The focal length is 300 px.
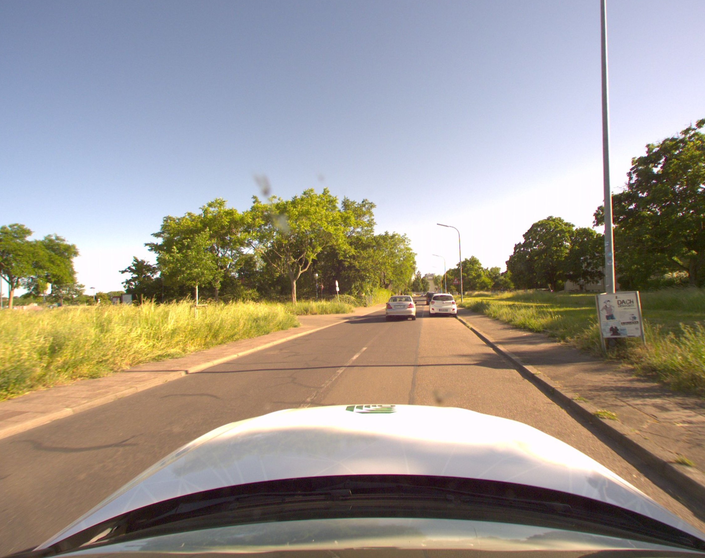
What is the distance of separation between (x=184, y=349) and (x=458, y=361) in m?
7.64

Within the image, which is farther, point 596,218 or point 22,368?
point 596,218

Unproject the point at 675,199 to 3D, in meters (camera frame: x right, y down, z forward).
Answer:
(21.82, -5.26, 19.69)

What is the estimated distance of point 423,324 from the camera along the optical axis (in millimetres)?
14944

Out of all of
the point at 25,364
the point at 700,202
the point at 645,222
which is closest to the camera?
the point at 25,364

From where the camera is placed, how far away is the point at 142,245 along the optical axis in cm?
3593

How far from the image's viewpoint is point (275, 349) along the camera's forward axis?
9.60 meters

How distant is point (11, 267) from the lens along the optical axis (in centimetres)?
2941

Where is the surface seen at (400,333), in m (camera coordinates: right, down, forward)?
(1.92, 2.09, 11.81)

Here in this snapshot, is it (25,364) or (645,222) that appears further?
(645,222)

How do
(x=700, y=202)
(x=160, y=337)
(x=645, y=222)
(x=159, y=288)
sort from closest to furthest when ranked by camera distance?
(x=160, y=337)
(x=700, y=202)
(x=645, y=222)
(x=159, y=288)

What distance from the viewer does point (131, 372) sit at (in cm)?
698

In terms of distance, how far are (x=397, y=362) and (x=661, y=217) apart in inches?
965

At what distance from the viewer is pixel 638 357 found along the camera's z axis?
538 cm

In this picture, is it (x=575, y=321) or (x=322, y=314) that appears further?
(x=322, y=314)

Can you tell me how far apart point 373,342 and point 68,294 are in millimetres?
91713

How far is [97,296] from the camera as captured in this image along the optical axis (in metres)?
82.9

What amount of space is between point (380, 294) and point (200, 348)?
3980 cm

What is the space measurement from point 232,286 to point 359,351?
35933 mm

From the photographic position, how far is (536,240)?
6137cm

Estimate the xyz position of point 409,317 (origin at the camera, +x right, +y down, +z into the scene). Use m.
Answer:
(3.17, 2.11, 16.70)

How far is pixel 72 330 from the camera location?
7.22 m

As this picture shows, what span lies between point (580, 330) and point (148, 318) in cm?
1423
